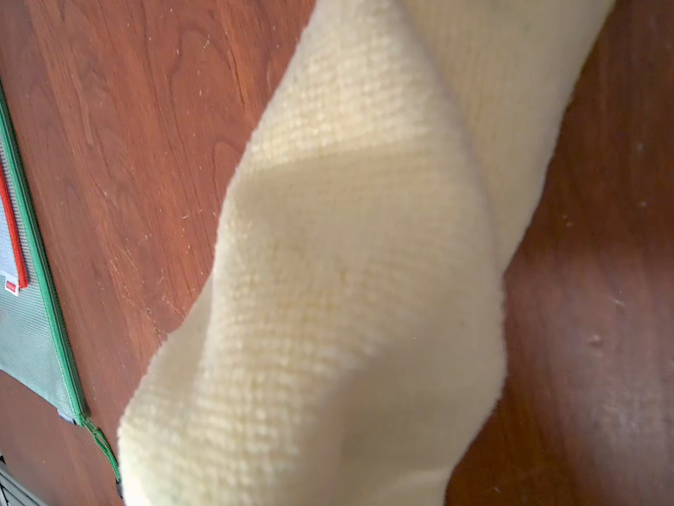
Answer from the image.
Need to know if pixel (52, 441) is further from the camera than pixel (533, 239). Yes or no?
yes
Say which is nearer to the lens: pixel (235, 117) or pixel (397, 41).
pixel (397, 41)
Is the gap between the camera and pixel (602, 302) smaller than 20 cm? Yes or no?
yes
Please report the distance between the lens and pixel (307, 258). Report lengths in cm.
about 6.7 cm
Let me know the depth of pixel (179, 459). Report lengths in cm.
about 5.9 cm
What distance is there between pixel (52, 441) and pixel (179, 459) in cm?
about 46.6 cm
